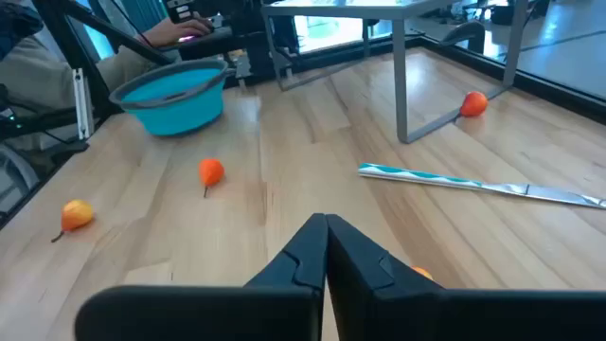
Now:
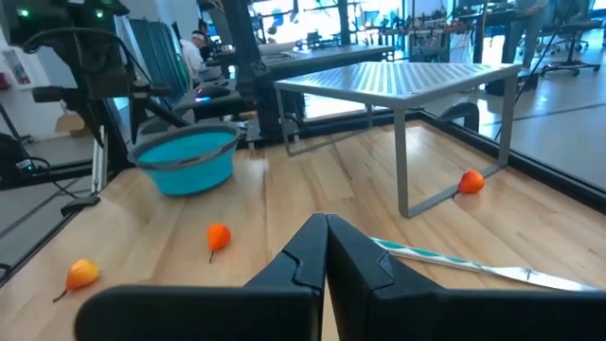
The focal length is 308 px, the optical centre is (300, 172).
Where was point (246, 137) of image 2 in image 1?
[236, 74]
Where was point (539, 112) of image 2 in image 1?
[547, 40]
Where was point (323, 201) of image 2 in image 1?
[319, 133]
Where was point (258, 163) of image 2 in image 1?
[250, 100]
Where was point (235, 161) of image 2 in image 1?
[225, 99]
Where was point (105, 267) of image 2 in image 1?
[99, 208]
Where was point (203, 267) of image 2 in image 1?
[197, 202]
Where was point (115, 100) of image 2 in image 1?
[90, 39]
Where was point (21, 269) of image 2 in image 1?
[16, 214]
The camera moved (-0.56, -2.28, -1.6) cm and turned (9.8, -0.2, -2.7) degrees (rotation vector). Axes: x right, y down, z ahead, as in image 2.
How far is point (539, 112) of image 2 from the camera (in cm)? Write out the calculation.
Same point in image 1: (547, 40)
Lens distortion: small
With the camera's turn undone = (547, 40) rotated by (-9.8, 0.2, 2.7) degrees = (540, 109)
Shift in y = 109 - 112 = -3 px, too small to triangulate
Estimated depth ≈ 317.1 cm
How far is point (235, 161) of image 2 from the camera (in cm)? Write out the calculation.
Same point in image 1: (225, 99)
Lens distortion: small
With the camera's turn undone = (225, 99) rotated by (-9.8, 0.2, 2.7) degrees = (230, 150)
Shift in y = 150 - 161 = -11 px
Pixels from centre = 150 - 172 = -22 px
Depth = (focal length × move down - pixels from centre × move ahead) / shift = (308 × (-2.28) - (-22) × (-1.6)) / (-11) = (-702.24 - 35.2) / (-11) = -737.44 / (-11) = 67.0 cm
